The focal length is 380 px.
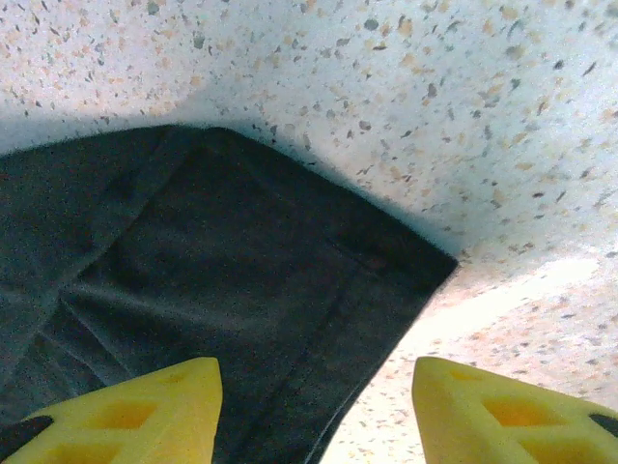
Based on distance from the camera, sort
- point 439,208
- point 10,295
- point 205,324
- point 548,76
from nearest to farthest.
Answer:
point 548,76 < point 439,208 < point 205,324 < point 10,295

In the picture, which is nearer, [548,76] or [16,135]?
[548,76]

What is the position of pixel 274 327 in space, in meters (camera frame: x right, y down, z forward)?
(-0.013, 0.032, 0.134)

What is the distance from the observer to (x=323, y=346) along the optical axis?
0.132m

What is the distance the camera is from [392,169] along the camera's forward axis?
0.105 m

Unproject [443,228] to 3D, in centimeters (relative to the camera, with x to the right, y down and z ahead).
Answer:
(3.8, -0.2, 10.7)

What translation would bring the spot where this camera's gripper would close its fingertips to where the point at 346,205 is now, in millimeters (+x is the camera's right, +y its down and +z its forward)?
(9, -44, 21)

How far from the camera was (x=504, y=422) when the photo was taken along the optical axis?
0.071 metres

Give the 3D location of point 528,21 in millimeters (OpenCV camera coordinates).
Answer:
(48, -47, 82)

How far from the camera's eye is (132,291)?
146 millimetres

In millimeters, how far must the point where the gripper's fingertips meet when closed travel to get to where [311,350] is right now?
41

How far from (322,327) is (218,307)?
0.126 ft

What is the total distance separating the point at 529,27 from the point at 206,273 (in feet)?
0.382

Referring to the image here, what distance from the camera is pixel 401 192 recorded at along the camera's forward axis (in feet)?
0.351

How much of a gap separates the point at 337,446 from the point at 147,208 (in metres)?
0.123

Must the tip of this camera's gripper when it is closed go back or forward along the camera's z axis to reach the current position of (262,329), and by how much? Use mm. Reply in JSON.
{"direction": "forward", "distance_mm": 42}

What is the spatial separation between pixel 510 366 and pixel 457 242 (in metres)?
0.045

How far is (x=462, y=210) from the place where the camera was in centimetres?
10.3

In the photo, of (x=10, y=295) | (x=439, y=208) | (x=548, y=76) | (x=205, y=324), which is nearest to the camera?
(x=548, y=76)

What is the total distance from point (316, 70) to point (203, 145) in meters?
0.044

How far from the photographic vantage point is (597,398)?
111 millimetres

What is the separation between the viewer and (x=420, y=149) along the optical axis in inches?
3.96

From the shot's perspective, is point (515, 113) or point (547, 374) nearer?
point (515, 113)

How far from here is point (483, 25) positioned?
85 millimetres

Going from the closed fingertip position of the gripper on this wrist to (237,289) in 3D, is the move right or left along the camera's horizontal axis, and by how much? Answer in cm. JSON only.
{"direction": "left", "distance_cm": 2.7}

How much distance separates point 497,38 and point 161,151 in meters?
0.104
